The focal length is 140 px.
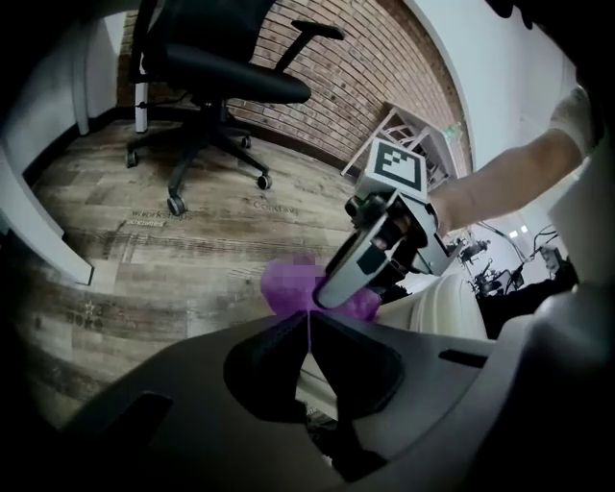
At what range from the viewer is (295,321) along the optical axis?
88mm

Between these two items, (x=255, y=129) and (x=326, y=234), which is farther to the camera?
(x=255, y=129)

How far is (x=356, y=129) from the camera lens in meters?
0.994

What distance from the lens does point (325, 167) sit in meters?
1.162

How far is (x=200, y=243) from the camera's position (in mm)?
380

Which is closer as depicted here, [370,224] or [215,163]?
[370,224]

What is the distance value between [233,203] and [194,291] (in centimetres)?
34.7

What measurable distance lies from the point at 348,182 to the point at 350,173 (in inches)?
8.37

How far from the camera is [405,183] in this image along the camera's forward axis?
0.117m

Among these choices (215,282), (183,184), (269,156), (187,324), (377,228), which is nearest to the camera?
(377,228)

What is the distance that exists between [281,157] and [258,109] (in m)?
0.371

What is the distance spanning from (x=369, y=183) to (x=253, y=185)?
61.2 centimetres

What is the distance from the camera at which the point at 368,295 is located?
0.469 ft

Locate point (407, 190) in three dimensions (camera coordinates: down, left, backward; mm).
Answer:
(-44, -91, -114)

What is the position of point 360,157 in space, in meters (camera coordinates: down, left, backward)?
(-0.784, -0.498, -1.233)

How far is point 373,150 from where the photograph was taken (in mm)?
129

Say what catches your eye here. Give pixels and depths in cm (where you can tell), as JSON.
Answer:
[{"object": "cloth", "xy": [286, 286], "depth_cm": 14.5}, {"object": "bin", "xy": [452, 309]}, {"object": "brick wall", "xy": [370, 82]}, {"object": "black office chair", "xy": [216, 77]}]

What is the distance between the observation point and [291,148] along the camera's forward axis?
3.416 ft
